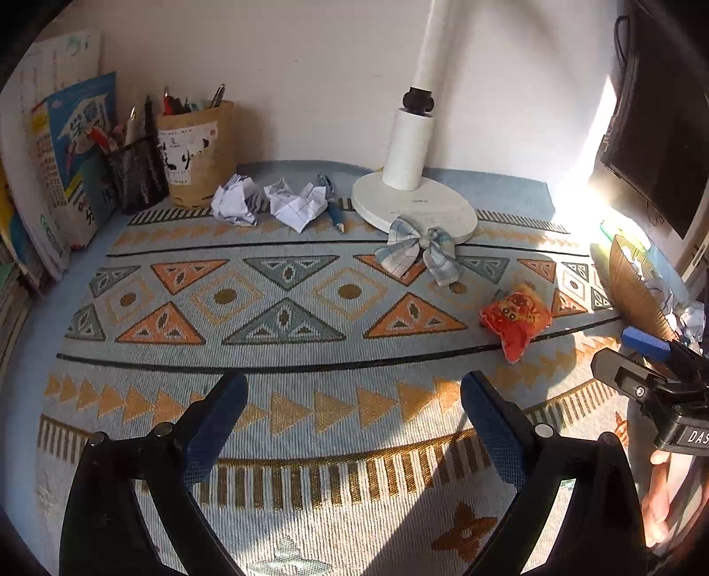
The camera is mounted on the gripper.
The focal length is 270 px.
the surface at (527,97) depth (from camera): 28 cm.
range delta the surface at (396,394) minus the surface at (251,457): 4 cm.
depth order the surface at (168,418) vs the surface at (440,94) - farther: The surface at (440,94).
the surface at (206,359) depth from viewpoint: 16 cm.
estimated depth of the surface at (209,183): 26 cm.
